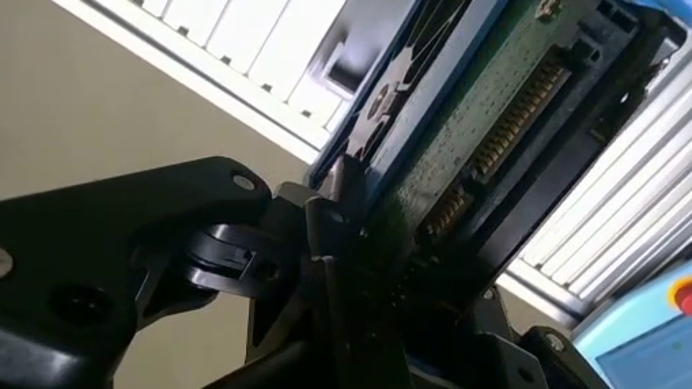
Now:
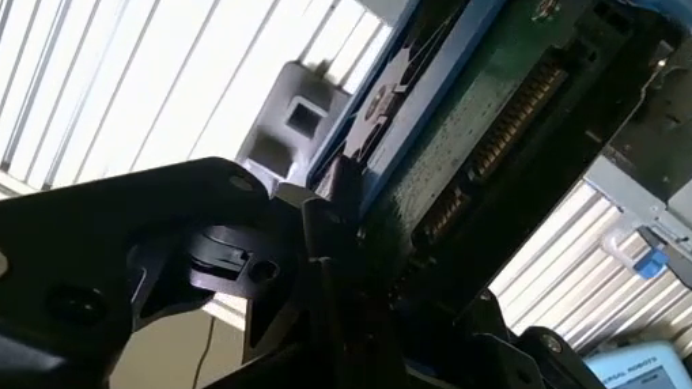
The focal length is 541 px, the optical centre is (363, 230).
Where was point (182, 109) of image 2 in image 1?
out of view
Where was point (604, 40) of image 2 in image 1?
moved
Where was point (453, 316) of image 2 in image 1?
on the gripper
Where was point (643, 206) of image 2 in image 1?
out of view
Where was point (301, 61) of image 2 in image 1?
out of view
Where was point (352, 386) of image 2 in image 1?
on the gripper
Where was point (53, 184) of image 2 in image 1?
out of view
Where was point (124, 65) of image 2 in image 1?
out of view
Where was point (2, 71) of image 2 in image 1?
out of view
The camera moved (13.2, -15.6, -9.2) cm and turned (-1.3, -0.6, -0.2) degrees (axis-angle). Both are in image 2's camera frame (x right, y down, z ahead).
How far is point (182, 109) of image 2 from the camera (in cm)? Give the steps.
Match in image 1: out of view, so can't triangulate
Estimated depth ≈ 47.0 cm
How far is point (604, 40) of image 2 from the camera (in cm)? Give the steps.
Match in image 1: it moved, so can't triangulate
Estimated depth ≈ 8.9 cm
